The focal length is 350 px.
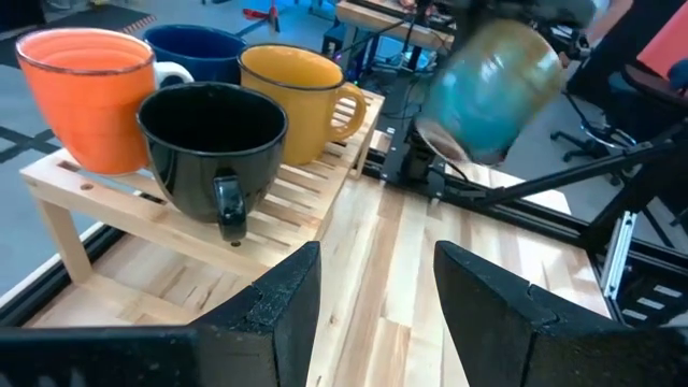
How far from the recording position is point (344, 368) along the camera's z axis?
1.348ft

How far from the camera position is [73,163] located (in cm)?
32.0

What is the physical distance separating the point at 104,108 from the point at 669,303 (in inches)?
39.28

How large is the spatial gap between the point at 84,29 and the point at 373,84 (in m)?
2.95

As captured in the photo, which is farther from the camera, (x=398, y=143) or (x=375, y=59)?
(x=375, y=59)

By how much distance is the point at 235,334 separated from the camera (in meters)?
0.04

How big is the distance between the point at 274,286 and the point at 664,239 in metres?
3.45

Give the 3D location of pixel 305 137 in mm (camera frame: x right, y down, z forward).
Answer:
(-45, -64, 371)

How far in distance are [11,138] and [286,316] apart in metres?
2.49

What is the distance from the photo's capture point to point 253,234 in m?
0.31

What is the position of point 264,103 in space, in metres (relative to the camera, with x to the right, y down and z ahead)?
(-0.072, -0.081, 0.304)

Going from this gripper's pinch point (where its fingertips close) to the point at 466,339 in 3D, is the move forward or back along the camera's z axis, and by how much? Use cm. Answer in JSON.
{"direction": "back", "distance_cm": 2.5}

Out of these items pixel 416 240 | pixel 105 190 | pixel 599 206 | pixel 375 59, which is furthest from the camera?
pixel 375 59

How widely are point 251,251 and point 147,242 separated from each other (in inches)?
10.62

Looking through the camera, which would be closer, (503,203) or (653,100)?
(503,203)

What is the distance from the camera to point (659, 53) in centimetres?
319.3

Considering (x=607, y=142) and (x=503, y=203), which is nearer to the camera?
(x=503, y=203)

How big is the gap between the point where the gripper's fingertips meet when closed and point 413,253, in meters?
0.49

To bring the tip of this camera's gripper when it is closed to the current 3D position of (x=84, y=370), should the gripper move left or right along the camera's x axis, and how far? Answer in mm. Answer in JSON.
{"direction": "left", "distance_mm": 38}

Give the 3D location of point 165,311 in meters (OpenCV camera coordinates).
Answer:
(-0.216, 0.135, 0.408)

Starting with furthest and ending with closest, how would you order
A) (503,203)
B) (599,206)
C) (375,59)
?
(375,59) > (599,206) > (503,203)

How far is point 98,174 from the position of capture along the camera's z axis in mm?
314

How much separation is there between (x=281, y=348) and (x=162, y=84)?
1.040 ft

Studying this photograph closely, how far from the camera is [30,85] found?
25.8cm

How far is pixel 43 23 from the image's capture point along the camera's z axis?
287.6 centimetres

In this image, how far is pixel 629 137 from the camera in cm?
314.8

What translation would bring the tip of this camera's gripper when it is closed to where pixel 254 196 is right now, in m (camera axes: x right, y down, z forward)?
(-0.085, -0.020, 0.171)
